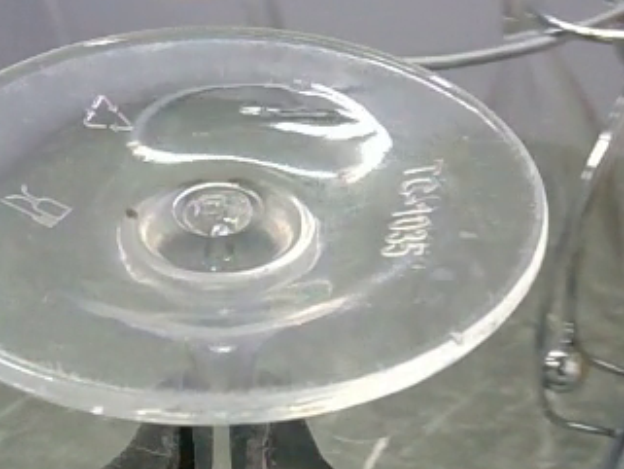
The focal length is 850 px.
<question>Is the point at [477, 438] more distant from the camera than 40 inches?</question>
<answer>no</answer>
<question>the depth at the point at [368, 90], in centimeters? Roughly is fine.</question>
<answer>14</answer>
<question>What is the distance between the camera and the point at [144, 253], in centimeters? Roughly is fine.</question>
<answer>11</answer>
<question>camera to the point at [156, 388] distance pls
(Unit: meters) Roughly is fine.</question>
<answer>0.09</answer>
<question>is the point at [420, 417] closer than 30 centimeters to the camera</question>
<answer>no</answer>
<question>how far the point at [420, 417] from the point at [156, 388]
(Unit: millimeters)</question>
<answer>443</answer>
